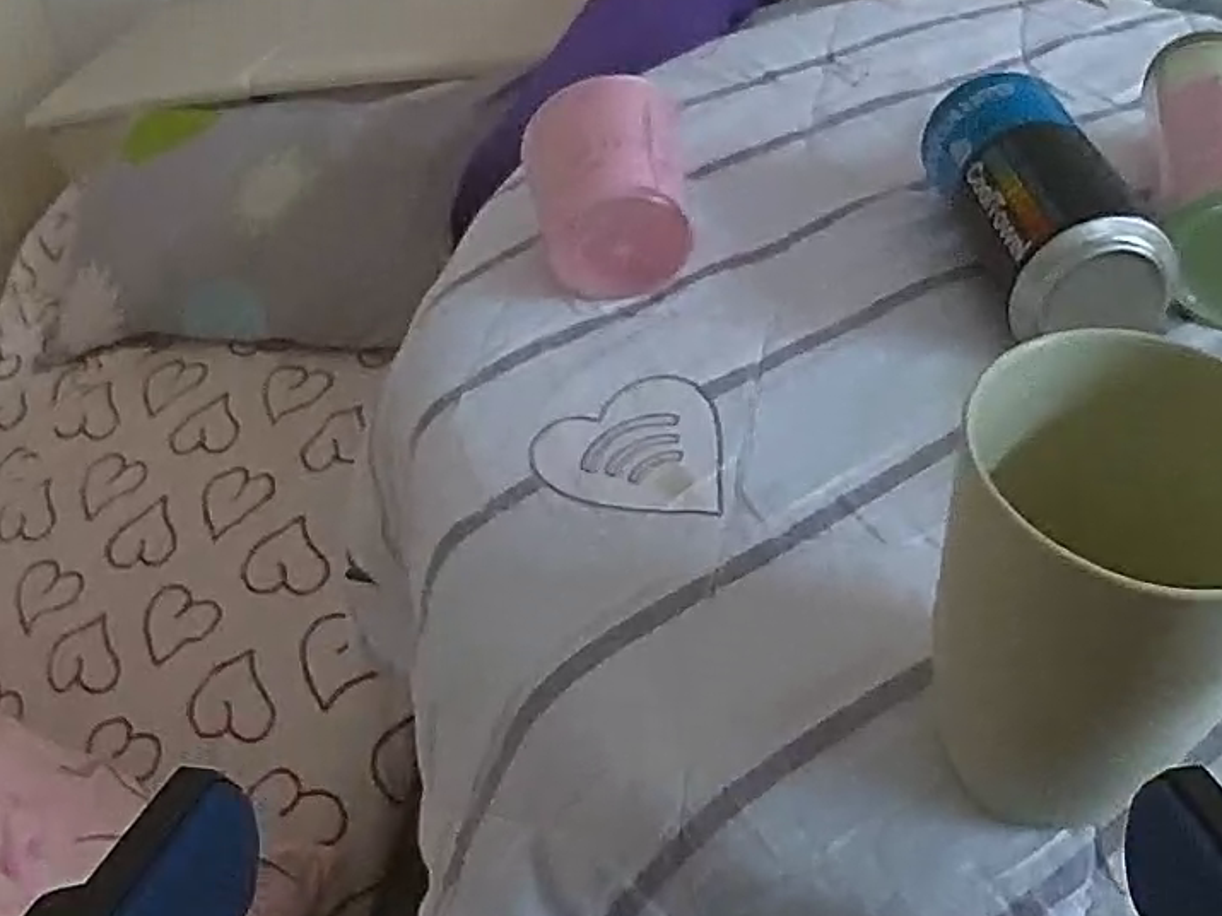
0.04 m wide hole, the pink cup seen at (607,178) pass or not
No
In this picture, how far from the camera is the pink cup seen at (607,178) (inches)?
14.9 in
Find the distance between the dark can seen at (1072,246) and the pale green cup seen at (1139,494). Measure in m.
0.123 m
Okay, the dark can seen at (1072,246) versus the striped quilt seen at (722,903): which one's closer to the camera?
The striped quilt
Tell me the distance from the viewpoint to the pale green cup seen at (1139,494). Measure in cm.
23.5 cm
